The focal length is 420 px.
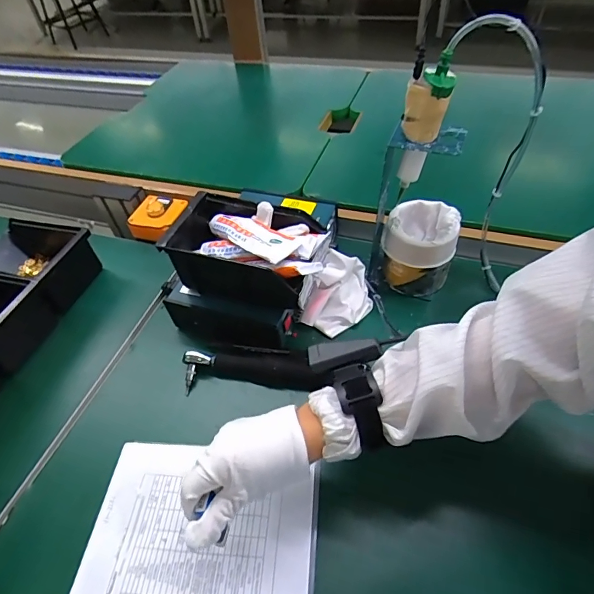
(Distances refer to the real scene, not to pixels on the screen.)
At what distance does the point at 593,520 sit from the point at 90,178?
0.856m

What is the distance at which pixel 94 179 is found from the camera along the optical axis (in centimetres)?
76.7

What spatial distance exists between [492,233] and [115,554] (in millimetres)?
565

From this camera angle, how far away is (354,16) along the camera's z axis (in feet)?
7.457

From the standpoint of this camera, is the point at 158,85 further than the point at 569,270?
Yes

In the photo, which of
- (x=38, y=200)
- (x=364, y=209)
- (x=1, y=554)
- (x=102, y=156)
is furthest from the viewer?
(x=102, y=156)

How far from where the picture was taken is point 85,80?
115.1 cm

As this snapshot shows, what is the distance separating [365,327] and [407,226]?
0.143 meters

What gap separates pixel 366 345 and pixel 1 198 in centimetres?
92.3

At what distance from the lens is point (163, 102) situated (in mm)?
1157

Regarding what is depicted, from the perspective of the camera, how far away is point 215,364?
1.654 ft

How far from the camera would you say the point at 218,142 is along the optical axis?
125.0 centimetres

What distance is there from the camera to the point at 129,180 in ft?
2.427

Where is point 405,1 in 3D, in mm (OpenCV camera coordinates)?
(498, -1359, 1931)

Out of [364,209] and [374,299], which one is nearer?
[374,299]

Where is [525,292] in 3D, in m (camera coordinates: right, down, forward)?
(0.174, -0.003, 0.320)

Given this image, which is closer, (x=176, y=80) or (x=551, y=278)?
(x=551, y=278)

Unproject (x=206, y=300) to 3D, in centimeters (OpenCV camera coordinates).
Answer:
(-11.0, 0.4, 51.2)

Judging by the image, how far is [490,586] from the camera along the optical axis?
358 millimetres

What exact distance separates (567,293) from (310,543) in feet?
0.999

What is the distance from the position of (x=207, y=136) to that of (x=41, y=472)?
1027mm

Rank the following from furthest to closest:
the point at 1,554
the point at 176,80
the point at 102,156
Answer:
the point at 102,156
the point at 176,80
the point at 1,554

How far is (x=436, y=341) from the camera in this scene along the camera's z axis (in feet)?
1.123
